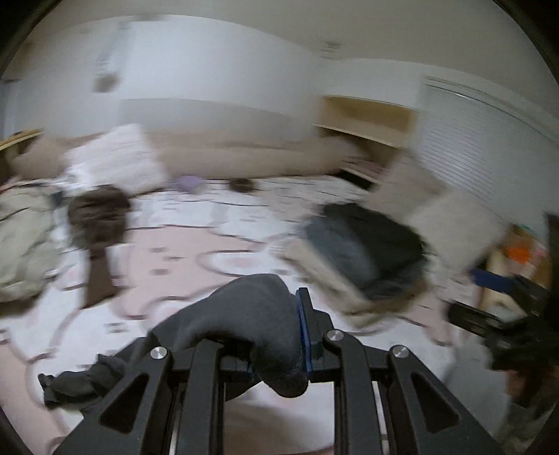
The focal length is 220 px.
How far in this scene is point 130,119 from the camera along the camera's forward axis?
2.705 feet

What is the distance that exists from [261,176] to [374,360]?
3.638 feet

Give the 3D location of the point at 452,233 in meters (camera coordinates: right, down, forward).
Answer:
(0.662, -0.021, 0.607)

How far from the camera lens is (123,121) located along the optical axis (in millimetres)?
805

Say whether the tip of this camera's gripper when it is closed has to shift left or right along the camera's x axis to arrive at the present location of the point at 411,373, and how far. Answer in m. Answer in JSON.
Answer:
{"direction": "right", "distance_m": 0.044}

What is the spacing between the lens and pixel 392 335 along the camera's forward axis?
33.9 cm

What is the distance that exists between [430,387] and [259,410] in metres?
0.241

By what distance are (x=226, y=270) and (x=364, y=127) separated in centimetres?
166.6

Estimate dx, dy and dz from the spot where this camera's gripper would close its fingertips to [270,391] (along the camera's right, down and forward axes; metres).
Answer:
(-0.008, 0.166, 0.100)

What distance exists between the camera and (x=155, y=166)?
73.4cm

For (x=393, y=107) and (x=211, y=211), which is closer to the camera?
(x=211, y=211)

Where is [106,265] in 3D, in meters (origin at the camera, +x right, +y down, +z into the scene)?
(-0.365, 0.057, 0.350)

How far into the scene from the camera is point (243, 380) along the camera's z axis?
0.066 metres

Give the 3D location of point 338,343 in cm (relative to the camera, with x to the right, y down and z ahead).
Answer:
(2.2, 3.8, 7.0)

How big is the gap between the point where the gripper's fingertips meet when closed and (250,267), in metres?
0.346

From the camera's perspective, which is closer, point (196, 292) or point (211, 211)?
point (196, 292)

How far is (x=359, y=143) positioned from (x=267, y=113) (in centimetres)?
75.2

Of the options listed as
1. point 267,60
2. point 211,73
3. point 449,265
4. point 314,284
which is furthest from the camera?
point 267,60

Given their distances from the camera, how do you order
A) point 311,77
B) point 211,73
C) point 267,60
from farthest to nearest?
1. point 311,77
2. point 267,60
3. point 211,73

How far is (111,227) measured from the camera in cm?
42.3

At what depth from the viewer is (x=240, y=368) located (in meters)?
0.065

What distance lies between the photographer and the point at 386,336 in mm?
338

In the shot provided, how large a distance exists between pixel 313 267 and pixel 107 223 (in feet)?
1.681

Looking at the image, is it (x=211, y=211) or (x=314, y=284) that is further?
(x=211, y=211)

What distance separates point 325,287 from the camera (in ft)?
1.363

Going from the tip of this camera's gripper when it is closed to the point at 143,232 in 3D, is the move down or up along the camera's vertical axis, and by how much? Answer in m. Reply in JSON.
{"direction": "up", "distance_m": 0.051}

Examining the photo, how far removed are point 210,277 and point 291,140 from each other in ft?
4.432
